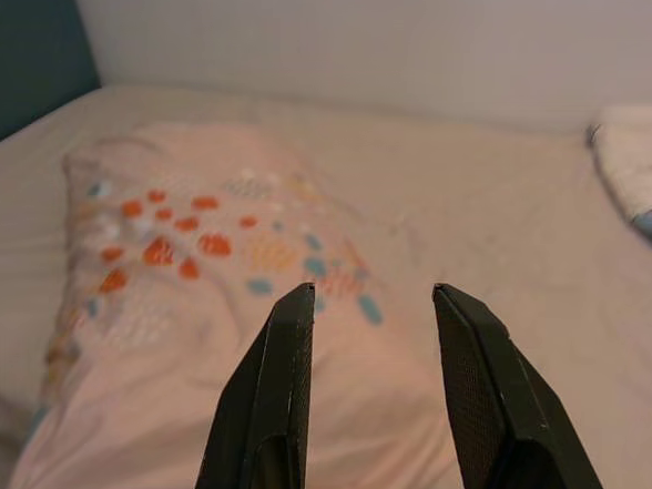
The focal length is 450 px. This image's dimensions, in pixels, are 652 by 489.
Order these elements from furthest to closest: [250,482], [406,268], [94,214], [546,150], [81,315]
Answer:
[546,150]
[406,268]
[94,214]
[81,315]
[250,482]

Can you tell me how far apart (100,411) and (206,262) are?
0.17 metres

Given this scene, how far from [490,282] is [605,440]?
0.810 ft

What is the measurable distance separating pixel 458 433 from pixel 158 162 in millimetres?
591

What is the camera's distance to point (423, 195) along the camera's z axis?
32.43 inches

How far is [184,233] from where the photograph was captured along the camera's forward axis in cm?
49.0

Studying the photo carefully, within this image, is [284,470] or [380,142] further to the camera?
[380,142]

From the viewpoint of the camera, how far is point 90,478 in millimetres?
318

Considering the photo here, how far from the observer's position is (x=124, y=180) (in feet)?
1.91

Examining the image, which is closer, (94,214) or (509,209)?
(94,214)

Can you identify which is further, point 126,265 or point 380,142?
point 380,142

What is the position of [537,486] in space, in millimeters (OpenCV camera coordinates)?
(32, 36, 67)

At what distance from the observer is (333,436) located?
0.40 meters

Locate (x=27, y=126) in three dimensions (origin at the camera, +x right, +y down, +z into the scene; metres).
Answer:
(-0.662, -0.261, 1.003)

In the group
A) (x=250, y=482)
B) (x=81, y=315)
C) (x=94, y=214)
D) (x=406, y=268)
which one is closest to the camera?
(x=250, y=482)

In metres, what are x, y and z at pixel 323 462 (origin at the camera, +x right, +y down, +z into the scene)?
(-0.002, 0.189, 0.388)

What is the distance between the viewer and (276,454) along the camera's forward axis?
0.229 feet

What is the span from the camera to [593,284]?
0.65 meters

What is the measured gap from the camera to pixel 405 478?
0.43 meters

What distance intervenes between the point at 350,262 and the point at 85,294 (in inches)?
11.17

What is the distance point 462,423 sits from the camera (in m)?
0.09

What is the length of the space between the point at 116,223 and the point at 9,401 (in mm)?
233

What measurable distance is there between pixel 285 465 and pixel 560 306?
2.085ft
